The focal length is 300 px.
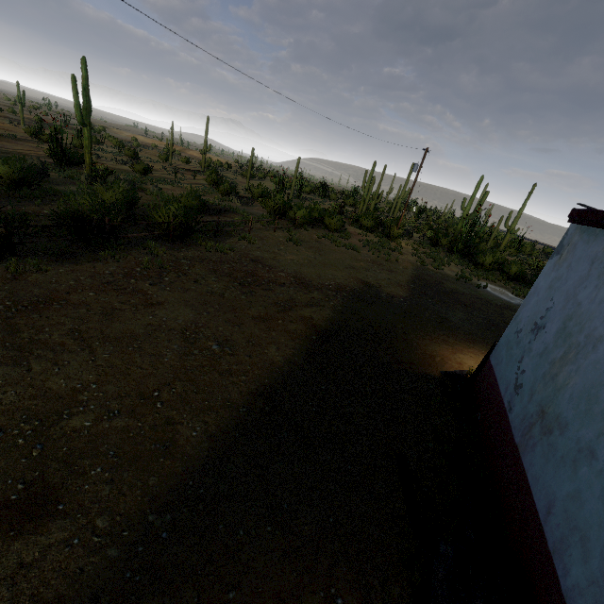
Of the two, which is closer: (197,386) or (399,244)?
(197,386)

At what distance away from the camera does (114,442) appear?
3973mm

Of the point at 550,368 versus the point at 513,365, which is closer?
the point at 550,368

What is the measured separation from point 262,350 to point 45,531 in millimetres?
4154

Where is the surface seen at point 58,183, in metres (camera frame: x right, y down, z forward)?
(-15.73, -7.64, 19.47)

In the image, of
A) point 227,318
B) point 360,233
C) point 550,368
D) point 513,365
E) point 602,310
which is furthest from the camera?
point 360,233

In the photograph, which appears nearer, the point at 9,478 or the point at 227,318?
the point at 9,478

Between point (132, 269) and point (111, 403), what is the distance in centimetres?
571

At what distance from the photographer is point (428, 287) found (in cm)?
1603

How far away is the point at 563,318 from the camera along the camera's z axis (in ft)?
15.4

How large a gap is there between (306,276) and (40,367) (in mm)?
8821

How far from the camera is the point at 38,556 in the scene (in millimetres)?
2787

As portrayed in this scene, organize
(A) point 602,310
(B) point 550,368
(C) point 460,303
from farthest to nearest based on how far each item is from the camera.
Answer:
1. (C) point 460,303
2. (B) point 550,368
3. (A) point 602,310

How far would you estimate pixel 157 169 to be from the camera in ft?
143

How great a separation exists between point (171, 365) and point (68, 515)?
8.52 ft

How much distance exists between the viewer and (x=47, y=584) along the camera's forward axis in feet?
8.68

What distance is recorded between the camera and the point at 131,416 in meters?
4.38

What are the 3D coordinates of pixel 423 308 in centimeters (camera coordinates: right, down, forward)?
(492, 25, 1225)

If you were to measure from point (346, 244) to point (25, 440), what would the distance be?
60.6 ft

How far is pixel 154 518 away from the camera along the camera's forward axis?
10.7 feet

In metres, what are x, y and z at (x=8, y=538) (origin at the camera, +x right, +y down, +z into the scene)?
(-2.77, 2.23, 2.85)

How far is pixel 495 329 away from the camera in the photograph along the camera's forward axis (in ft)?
40.0

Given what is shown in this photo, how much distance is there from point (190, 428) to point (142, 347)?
7.02ft
